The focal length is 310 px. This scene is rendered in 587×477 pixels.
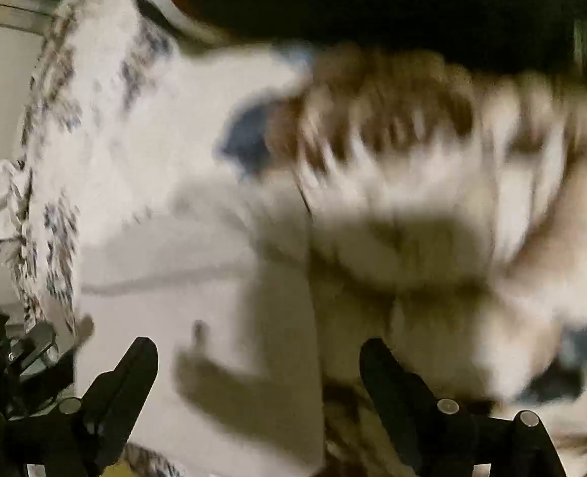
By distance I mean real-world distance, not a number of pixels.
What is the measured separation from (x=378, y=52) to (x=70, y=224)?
0.481 metres

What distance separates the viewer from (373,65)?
0.152 m

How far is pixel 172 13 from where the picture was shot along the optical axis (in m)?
0.166

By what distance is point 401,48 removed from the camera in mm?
130

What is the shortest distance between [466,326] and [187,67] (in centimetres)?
29.0

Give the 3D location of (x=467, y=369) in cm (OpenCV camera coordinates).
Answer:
(9.0, 6.3, 13.3)

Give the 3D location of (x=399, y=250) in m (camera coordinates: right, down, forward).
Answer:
(0.053, 0.005, 0.154)

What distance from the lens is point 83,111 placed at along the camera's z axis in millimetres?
405

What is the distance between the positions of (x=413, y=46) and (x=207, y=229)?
183 millimetres

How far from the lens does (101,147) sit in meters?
0.350

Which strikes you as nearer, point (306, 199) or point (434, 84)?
point (434, 84)

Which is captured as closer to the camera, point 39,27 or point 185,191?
point 185,191

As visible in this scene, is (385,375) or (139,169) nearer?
(385,375)

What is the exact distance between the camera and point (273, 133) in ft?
0.629

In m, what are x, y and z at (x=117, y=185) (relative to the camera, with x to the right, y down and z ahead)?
(-0.197, -0.063, 0.317)

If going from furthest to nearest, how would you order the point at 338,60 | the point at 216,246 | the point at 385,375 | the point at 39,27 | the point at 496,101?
1. the point at 39,27
2. the point at 216,246
3. the point at 338,60
4. the point at 496,101
5. the point at 385,375

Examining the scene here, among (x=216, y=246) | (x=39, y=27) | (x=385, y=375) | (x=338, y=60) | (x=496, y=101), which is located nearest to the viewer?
(x=385, y=375)

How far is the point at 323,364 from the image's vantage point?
0.176 metres

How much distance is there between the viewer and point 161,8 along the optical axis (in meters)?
0.164

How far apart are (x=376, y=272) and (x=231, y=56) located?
0.629 feet

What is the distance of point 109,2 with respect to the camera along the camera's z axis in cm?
41.0

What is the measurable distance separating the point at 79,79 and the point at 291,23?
1.718 feet

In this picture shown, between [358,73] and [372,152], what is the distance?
0.048 meters
